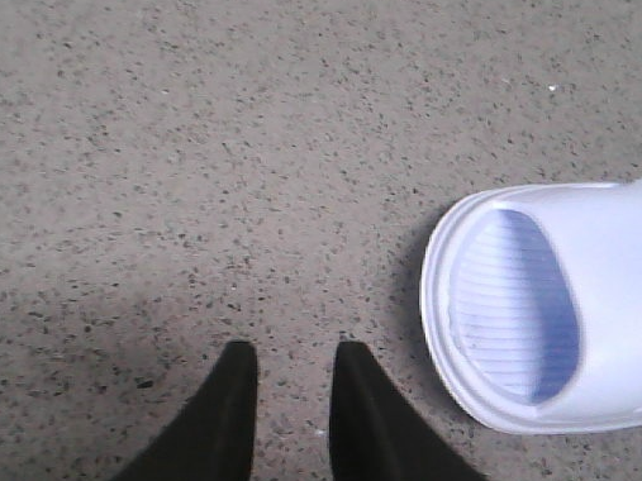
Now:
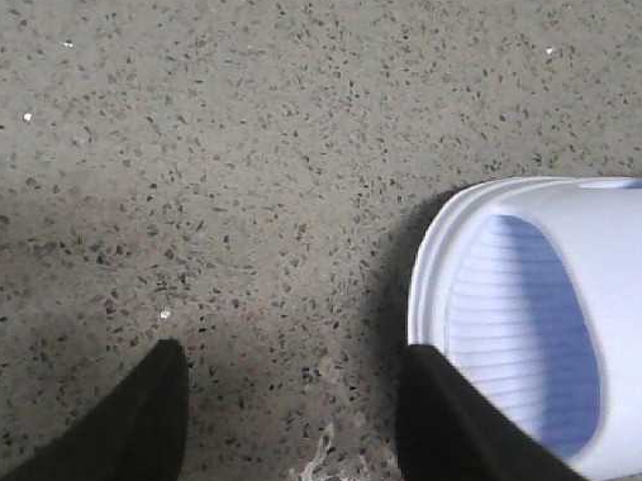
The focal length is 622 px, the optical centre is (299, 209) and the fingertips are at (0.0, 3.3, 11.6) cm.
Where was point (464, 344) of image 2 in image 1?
[470, 309]
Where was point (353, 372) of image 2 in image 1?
[382, 336]
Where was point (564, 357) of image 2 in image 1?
[561, 327]
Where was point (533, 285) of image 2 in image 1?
[533, 270]
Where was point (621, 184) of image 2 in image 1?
[608, 185]
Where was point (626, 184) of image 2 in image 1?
[613, 185]
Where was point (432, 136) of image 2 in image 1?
[449, 155]
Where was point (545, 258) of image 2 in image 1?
[543, 249]
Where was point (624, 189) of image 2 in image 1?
[610, 188]
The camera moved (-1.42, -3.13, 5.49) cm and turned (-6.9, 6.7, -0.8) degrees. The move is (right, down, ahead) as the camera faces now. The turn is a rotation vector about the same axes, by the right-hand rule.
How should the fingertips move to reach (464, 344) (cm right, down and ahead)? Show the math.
In image 1: (470, 309)
Lens distortion: small
Without the rotation = (470, 309) rotated by (6.9, -6.7, 0.8) degrees = (391, 233)
Shift in y = 233 - 344 = -111 px
Pixels from centre = 233 - 209 = 24 px
Depth = (focal length * move down - pixels from centre * move ahead) / shift = (622 * (-3.13) - 24 * 5.49) / (-111) = (-1946.86 - 131.76) / (-111) = -2078.62 / (-111) = 18.7 cm
Right of the camera = (x - centre x) * depth / focal length = (464 - 299) * 18.7 / 622 = 5.0 cm
Down from the camera = (y - centre y) * depth / focal length = (344 - 209) * 18.7 / 622 = 4.1 cm
Offset = (right, down, depth) - fingertips = (5.0, 4.1, 18.7) - (0.0, 3.3, 11.6) = (5.0, 0.8, 7.1) cm
Would closing now pinch that exact spot? no
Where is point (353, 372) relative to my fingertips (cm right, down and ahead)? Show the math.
In image 1: (382, 336)
Lens distortion: small
Without the rotation = (382, 336) rotated by (6.9, -6.7, 0.8) degrees = (307, 259)
Shift in y = 259 - 372 = -113 px
Pixels from centre = 259 - 209 = 50 px
Depth = (focal length * move down - pixels from centre * move ahead) / shift = (622 * (-3.13) - 50 * 5.49) / (-113) = (-1946.86 - 274.5) / (-113) = -2221.36 / (-113) = 19.7 cm
Right of the camera = (x - centre x) * depth / focal length = (353 - 299) * 19.7 / 622 = 1.7 cm
Down from the camera = (y - centre y) * depth / focal length = (372 - 209) * 19.7 / 622 = 5.2 cm
Offset = (right, down, depth) - fingertips = (1.7, 5.2, 19.7) - (0.0, 3.3, 11.6) = (1.7, 1.9, 8.1) cm
Would closing now pinch that exact spot? no
